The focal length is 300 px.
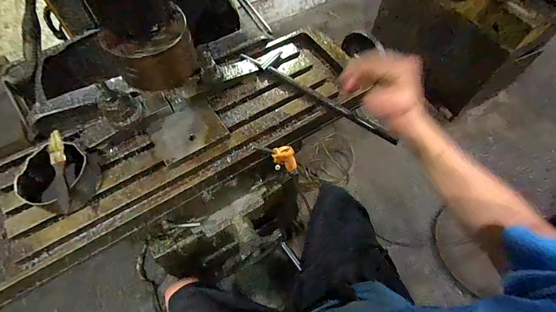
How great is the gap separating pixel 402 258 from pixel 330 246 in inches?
31.73

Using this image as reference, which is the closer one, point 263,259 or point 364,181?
point 263,259

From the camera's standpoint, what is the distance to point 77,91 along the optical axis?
603mm

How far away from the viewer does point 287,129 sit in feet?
1.97

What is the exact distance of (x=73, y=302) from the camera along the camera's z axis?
1.22 metres

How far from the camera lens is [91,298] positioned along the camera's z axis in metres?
1.23

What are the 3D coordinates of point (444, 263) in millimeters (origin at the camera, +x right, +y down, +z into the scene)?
(730, 472, 1313)

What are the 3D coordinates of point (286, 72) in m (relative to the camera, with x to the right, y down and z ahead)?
(0.019, -0.185, 0.667)

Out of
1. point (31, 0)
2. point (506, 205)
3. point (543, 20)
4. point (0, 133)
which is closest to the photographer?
point (31, 0)

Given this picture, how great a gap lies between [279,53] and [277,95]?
0.12 metres

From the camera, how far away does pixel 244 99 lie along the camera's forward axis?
645mm

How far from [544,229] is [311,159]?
3.959 ft

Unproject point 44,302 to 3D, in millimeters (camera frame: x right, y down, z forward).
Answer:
(-945, 592, 1215)

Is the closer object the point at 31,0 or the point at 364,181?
the point at 31,0

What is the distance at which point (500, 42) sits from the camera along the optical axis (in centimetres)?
133.2

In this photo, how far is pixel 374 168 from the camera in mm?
1503

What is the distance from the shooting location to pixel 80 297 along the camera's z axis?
122.7cm

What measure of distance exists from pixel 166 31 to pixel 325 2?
2.07 metres

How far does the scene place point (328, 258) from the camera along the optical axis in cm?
65.6

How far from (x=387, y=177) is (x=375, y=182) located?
0.243ft

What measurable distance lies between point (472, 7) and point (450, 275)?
1.09 m

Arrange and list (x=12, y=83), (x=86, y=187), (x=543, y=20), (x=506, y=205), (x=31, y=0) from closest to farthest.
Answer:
(x=31, y=0), (x=506, y=205), (x=86, y=187), (x=12, y=83), (x=543, y=20)

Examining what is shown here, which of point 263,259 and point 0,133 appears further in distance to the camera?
point 0,133
